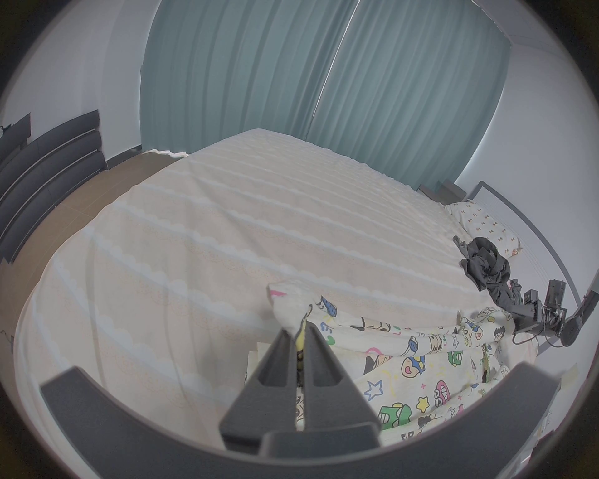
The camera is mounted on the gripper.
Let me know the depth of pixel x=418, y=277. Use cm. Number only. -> 29.5
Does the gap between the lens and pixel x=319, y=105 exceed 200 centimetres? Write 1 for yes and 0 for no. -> 0
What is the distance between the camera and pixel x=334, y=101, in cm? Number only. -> 97.1
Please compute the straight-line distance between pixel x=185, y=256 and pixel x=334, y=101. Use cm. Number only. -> 138.9
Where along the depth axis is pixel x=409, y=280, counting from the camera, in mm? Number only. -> 277
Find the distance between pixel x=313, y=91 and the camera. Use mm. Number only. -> 936
